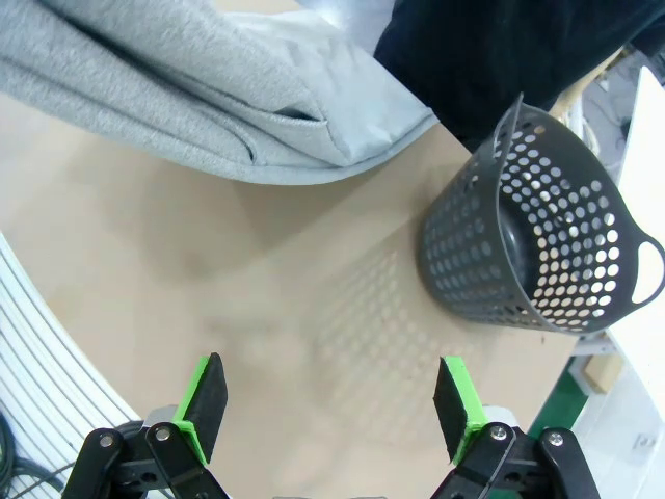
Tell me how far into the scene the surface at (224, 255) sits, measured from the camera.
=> about 0.432 m
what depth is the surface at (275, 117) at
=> about 0.241 m
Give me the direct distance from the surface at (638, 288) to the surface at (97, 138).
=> about 1.032 m
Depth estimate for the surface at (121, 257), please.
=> about 0.400 m
